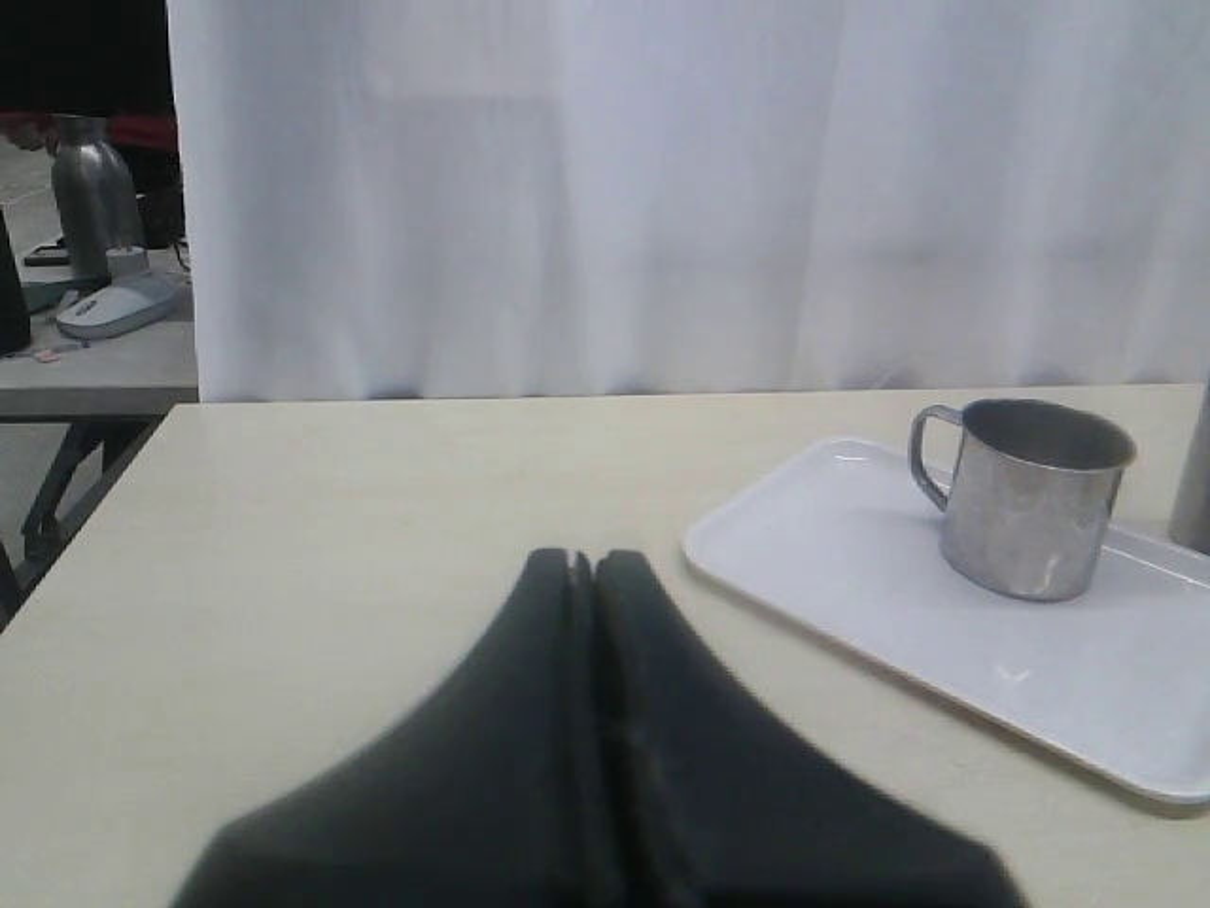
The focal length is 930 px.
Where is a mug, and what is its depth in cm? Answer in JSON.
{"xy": [1040, 468], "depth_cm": 45.4}
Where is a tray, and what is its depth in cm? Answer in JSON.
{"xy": [1099, 676], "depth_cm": 43.9}
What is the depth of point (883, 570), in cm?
51.5
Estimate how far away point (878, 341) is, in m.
0.719
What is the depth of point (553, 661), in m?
0.086
